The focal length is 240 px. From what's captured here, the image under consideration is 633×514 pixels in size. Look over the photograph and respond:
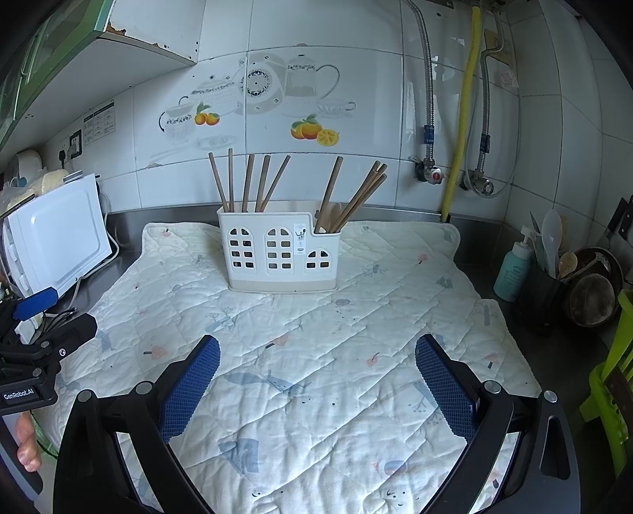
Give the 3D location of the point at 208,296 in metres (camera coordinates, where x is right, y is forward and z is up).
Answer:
(-0.188, 0.395, -0.048)

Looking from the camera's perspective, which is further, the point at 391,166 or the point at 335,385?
the point at 391,166

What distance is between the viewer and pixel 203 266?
483 millimetres

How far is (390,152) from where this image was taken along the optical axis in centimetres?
45.9

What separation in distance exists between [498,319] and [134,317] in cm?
62.6

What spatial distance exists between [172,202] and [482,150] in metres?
0.75

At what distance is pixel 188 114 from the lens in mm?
420

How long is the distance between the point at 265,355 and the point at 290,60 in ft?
1.80

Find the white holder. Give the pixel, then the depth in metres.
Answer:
(277, 253), 0.379 metres

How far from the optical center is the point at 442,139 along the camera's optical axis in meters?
0.43

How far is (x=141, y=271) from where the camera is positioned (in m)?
0.46

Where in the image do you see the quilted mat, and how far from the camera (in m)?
(317, 356), 0.296 m

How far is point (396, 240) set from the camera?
0.52 m

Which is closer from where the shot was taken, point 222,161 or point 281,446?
point 281,446

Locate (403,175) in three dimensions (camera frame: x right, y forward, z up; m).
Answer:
(0.192, 0.482, 0.205)

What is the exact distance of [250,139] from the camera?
458mm

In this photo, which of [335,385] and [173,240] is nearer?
[335,385]

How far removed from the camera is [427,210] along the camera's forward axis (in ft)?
1.68

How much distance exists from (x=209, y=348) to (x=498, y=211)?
682mm
